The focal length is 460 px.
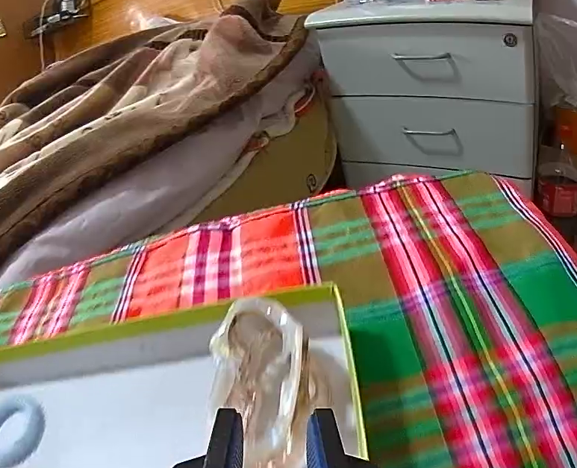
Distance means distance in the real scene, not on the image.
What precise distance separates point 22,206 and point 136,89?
534 mm

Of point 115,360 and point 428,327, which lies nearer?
point 428,327

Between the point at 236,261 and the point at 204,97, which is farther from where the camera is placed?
the point at 204,97

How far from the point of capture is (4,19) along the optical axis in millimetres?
1574

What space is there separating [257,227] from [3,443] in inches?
9.31

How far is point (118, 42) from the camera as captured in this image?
1.24m

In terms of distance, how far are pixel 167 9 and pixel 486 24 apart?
3.705ft

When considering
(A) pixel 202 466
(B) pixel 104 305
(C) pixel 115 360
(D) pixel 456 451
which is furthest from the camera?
(B) pixel 104 305

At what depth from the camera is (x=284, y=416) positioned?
0.17 meters

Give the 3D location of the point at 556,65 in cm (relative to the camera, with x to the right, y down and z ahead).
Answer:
(57.5, -38.8, 83.1)

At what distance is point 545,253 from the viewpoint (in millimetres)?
258

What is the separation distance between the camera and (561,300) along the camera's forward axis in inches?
8.78

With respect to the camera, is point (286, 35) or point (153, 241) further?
point (286, 35)

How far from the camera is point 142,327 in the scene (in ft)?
0.82

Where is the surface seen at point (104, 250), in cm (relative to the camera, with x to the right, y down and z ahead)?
(-24.1, 1.7, 57.1)

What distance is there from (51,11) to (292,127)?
4.814ft

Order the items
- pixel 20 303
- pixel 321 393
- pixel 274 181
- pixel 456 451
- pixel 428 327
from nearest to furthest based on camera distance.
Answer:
pixel 456 451, pixel 321 393, pixel 428 327, pixel 20 303, pixel 274 181

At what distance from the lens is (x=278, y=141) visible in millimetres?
820

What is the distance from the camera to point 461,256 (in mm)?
272

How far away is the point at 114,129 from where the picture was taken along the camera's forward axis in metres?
0.65

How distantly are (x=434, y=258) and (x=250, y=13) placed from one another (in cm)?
75.3

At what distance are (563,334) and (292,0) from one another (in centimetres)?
118.4

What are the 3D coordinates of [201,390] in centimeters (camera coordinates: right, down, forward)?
(-4.7, 8.3, 23.4)
